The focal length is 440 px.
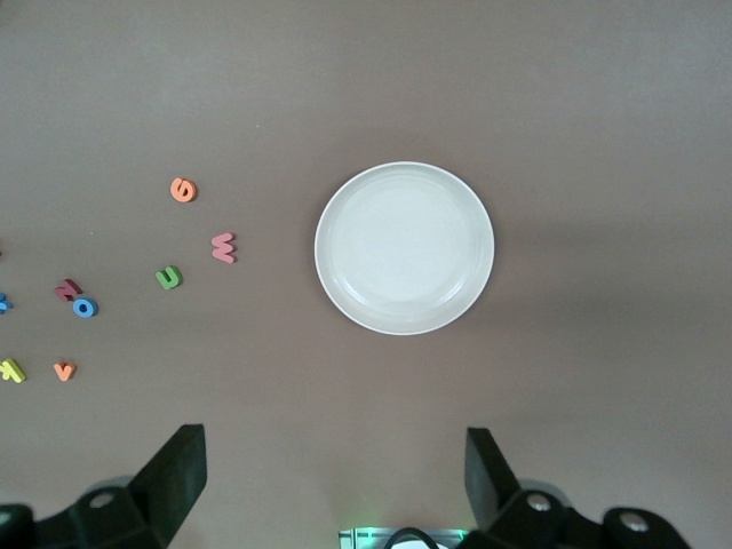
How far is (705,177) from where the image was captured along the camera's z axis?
0.475 m

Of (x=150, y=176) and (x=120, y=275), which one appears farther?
(x=120, y=275)

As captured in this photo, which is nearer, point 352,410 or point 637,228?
point 637,228

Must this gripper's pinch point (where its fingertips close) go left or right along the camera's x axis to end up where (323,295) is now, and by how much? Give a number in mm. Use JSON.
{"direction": "left", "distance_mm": 44}

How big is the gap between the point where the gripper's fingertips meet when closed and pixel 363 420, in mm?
444

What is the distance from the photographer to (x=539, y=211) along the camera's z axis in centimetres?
49.3

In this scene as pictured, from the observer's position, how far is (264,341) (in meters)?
0.558

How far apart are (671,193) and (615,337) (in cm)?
17.7

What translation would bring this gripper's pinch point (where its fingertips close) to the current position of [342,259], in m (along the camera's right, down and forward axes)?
(-0.020, -0.080, 0.351)

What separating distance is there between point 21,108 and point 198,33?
21.8 cm

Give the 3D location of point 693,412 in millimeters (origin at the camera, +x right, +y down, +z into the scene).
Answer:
(415, 174, 560)

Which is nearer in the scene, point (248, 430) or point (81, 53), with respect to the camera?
point (81, 53)

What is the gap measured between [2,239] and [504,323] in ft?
2.017

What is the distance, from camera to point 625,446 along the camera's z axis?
0.580m

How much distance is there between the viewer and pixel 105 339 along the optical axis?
1.857 feet

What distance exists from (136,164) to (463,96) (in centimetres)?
36.8

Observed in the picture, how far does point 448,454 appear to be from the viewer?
59.7 centimetres

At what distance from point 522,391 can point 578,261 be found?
0.179m

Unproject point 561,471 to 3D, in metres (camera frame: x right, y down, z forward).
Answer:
(0.261, 0.266, 0.597)

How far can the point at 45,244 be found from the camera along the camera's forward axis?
20.82 inches

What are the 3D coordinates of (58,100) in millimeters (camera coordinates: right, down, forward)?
(-338, -192, 477)

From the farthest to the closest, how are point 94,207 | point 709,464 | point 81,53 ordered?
point 709,464
point 94,207
point 81,53

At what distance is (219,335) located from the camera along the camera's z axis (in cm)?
55.8

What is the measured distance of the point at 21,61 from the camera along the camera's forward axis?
1.533 feet

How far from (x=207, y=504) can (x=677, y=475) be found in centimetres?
65.8

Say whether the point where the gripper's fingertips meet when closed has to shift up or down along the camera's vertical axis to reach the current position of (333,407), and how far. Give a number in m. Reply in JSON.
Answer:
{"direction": "down", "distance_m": 0.114}

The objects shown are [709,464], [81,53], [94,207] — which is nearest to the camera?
[81,53]
